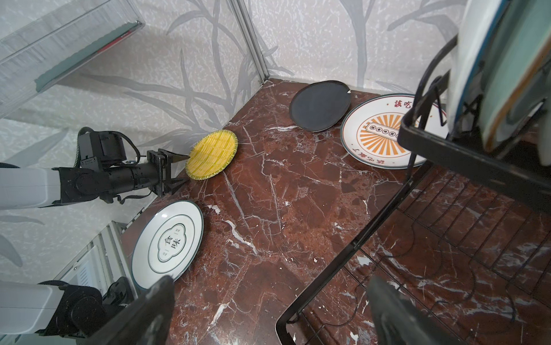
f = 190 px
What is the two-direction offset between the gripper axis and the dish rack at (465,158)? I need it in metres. Right by 0.12 metres, then up by 0.04 metres
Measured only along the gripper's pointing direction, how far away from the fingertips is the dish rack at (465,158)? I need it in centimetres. About 4 centimetres
